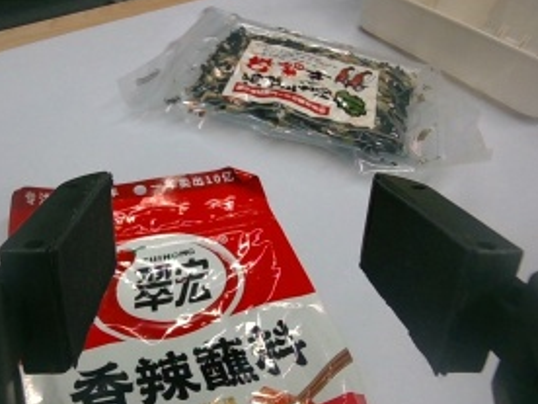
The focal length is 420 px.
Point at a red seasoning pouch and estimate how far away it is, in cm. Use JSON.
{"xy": [215, 373], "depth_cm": 19.7}
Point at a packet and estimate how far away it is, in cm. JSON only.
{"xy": [293, 84], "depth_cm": 34.8}
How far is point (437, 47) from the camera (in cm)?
39.7
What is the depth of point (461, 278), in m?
0.075
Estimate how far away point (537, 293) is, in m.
0.068
